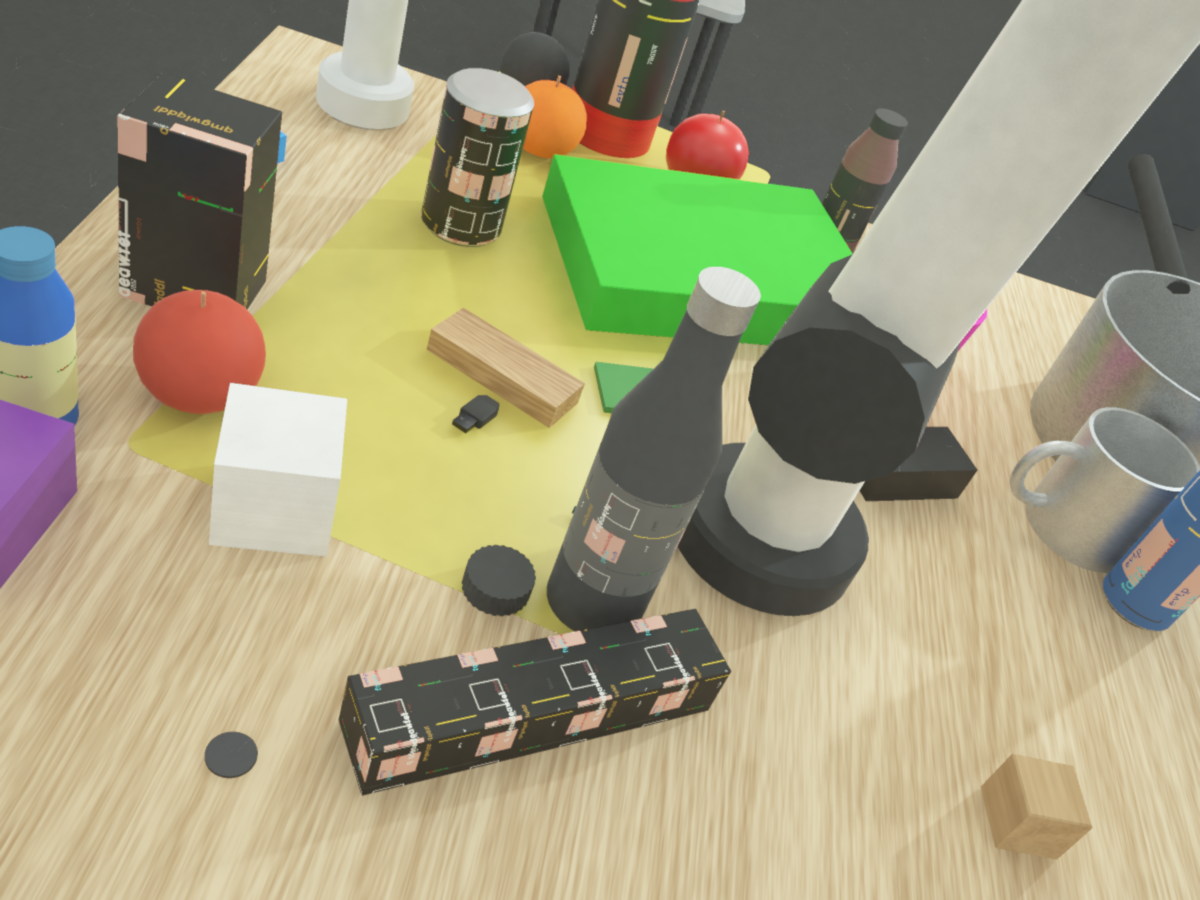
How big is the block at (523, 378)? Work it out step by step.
Actual size ≈ 11.1 cm
Opposite edges: (437, 324), (571, 408)
Size in pixels = √((571 - 437)² + (408 - 324)²) = 158 px
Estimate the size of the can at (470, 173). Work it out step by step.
Actual size ≈ 13.2 cm
Opposite edges: (453, 243), (495, 72)
Size in pixels = √((495 - 453)² + (243 - 72)²) = 176 px
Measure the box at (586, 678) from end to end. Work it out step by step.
Actual size ≈ 20.2 cm
Opposite edges: (344, 738), (717, 647)
Size in pixels = √((717 - 344)² + (738 - 647)²) = 384 px
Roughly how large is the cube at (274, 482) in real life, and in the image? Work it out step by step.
Actual size ≈ 8.9 cm
Opposite edges: (266, 550), (287, 391)
Size in pixels = √((287 - 266)² + (550 - 391)²) = 160 px
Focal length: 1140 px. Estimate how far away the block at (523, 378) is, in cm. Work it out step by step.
Distance from the camera = focal length · actual size / size in pixels = 1140 · 11.1 / 158 = 80.1 cm
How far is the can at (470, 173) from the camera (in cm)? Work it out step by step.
Distance from the camera = focal length · actual size / size in pixels = 1140 · 13.2 / 176 = 85.5 cm
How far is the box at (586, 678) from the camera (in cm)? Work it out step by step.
Distance from the camera = focal length · actual size / size in pixels = 1140 · 20.2 / 384 = 60.0 cm
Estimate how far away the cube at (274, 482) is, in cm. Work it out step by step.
Distance from the camera = focal length · actual size / size in pixels = 1140 · 8.9 / 160 = 63.4 cm
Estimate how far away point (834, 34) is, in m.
3.810
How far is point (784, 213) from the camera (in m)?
0.995
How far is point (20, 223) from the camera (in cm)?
198.5
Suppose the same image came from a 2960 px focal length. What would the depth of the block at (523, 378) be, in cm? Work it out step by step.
Distance from the camera = focal length · actual size / size in pixels = 2960 · 11.1 / 158 = 207.9 cm
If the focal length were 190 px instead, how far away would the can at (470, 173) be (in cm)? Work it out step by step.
Distance from the camera = focal length · actual size / size in pixels = 190 · 13.2 / 176 = 14.2 cm
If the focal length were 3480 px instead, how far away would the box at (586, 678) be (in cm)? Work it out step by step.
Distance from the camera = focal length · actual size / size in pixels = 3480 · 20.2 / 384 = 183.1 cm
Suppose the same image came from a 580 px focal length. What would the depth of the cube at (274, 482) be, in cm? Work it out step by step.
Distance from the camera = focal length · actual size / size in pixels = 580 · 8.9 / 160 = 32.3 cm
